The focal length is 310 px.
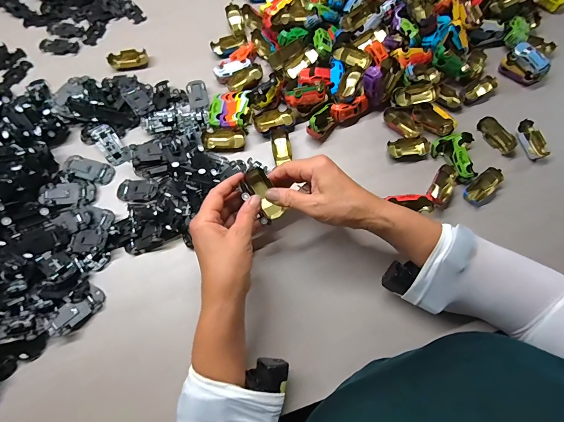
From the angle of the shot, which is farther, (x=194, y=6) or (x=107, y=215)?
(x=194, y=6)

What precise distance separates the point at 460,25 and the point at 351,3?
0.621 ft

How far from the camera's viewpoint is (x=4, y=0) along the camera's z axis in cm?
60.7

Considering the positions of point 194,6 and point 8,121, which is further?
point 194,6

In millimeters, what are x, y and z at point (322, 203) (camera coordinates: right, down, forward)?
(45, -9, 326)

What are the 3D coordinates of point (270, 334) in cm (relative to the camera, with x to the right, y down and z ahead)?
(-1.2, 15.4, 39.7)

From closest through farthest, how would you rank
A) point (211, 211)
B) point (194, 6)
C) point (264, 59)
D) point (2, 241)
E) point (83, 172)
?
1. point (211, 211)
2. point (2, 241)
3. point (83, 172)
4. point (264, 59)
5. point (194, 6)

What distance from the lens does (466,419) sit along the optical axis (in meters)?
0.20

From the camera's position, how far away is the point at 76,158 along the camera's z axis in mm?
473

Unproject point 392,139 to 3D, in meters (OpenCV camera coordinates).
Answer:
(0.175, -0.113, 0.471)

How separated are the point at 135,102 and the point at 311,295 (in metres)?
0.39

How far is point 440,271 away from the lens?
32.5 cm

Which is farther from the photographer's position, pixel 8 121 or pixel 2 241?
pixel 8 121

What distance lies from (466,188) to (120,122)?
0.54m

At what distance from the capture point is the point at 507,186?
0.43 m

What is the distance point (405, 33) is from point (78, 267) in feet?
1.98

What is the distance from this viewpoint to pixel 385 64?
0.46m

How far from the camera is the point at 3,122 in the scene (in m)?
0.47

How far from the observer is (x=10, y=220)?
426 mm

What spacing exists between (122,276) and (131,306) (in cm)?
4.2

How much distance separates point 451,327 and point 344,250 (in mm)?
159

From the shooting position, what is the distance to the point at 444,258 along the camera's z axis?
319 mm

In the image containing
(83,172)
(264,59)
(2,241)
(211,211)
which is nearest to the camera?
(211,211)
